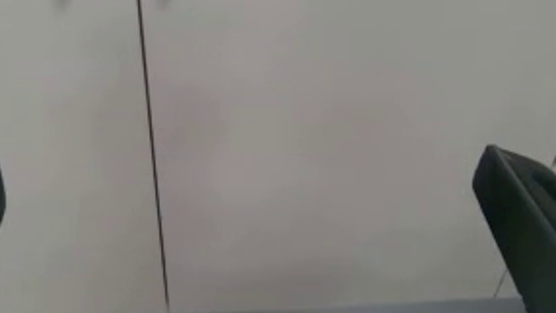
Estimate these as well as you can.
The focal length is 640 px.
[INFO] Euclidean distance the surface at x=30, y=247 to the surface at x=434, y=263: 0.462m
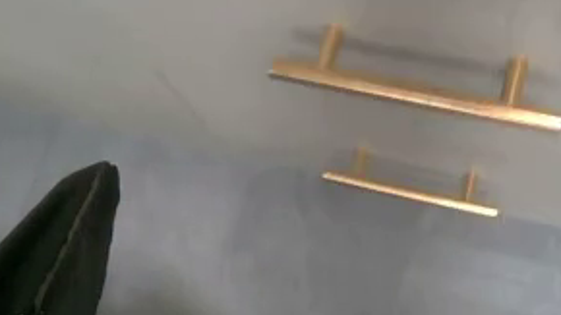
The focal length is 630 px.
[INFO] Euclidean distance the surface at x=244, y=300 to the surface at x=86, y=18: 0.410m
